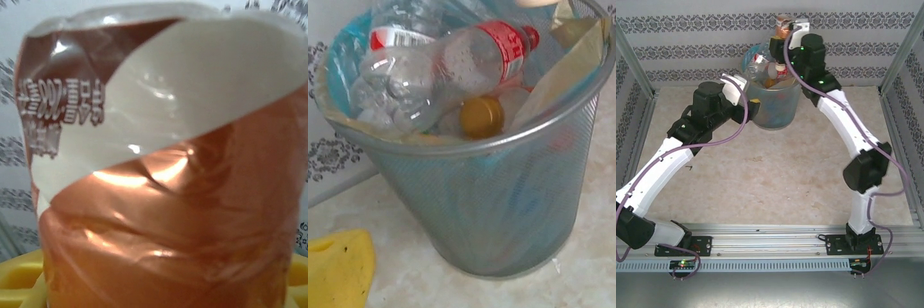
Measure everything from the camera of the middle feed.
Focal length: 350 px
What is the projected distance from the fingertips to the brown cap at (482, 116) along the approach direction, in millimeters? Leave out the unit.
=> 219
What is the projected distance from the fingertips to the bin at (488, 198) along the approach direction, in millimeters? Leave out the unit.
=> 160
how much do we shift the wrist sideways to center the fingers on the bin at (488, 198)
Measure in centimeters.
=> left by 1.9
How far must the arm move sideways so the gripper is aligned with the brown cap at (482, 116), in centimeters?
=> left by 2.7
